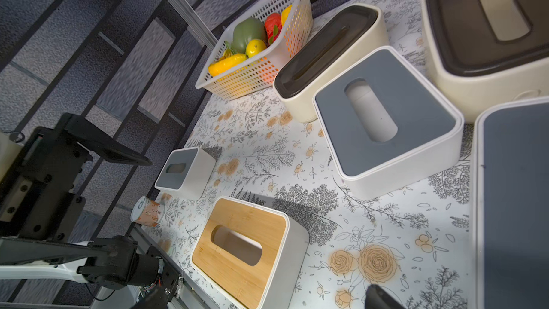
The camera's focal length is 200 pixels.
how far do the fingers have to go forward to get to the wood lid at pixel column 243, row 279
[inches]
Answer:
4.7 inches
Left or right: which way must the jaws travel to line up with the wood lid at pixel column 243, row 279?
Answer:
left
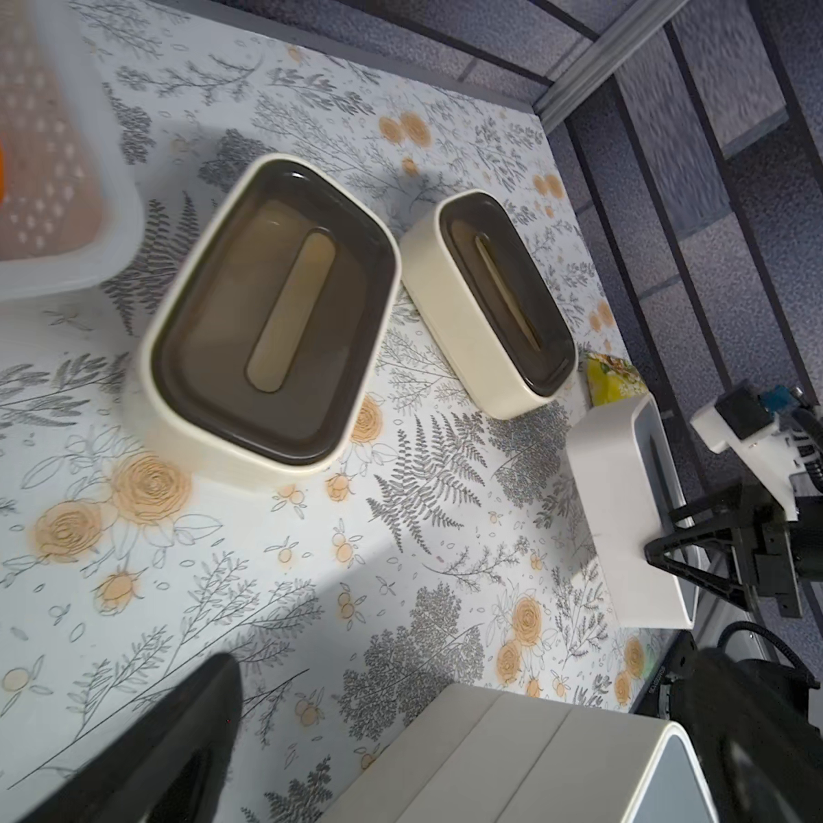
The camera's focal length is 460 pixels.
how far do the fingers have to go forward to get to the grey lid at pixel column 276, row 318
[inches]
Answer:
8.2 inches
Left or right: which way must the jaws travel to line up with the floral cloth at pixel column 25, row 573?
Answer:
left
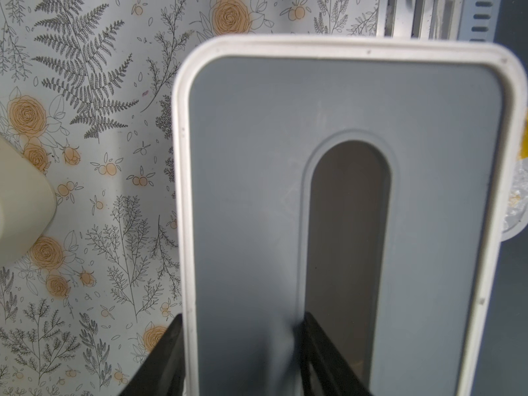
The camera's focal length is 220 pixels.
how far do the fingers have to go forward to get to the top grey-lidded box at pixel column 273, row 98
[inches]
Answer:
0.5 inches
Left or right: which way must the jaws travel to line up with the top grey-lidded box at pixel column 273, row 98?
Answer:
right
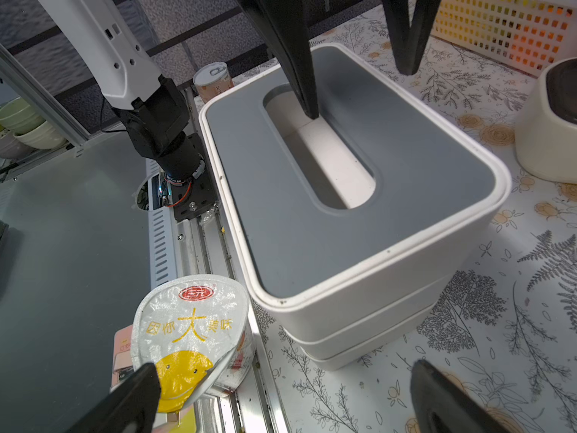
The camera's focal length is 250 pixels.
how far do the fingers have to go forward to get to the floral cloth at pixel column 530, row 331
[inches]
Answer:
4.0 inches
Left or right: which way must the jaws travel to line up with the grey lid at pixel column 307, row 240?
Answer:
right
